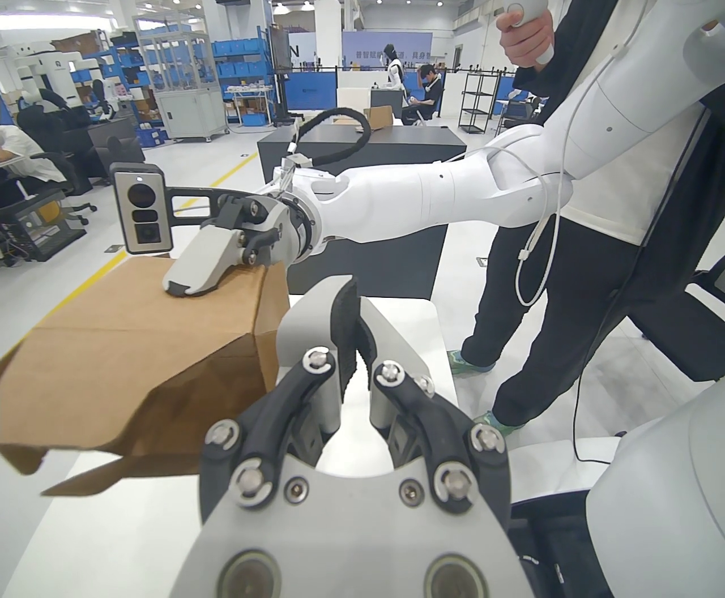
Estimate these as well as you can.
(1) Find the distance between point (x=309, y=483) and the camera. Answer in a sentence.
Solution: The estimated depth of point (x=309, y=483) from the camera is 0.2 feet.
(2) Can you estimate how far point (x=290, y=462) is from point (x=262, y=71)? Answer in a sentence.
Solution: The direct distance between point (x=262, y=71) and point (x=290, y=462) works out to 22.6 feet.
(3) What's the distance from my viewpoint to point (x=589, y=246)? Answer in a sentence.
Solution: Point (x=589, y=246) has a depth from the camera of 1.7 feet.
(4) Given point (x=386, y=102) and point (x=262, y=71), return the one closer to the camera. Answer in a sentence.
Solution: The nearer to the camera, of point (x=386, y=102) and point (x=262, y=71), is point (x=386, y=102).
